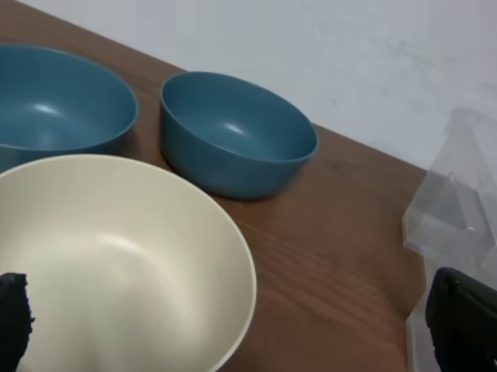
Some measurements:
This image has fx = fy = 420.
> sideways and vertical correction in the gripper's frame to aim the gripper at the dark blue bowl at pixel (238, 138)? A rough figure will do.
2 centimetres to the right, 14 centimetres down
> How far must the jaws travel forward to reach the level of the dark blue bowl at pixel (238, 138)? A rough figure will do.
38 centimetres
